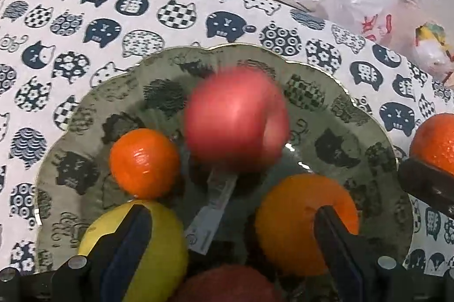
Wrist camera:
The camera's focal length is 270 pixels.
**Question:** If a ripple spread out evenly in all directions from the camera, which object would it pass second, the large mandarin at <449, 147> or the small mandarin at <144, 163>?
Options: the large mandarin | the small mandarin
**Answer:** the small mandarin

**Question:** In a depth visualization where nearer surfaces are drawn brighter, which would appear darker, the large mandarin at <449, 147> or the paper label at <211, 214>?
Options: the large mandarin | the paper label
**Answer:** the paper label

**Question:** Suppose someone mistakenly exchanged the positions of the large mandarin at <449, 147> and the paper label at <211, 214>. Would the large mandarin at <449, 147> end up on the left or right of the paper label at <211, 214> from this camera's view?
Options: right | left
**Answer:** left

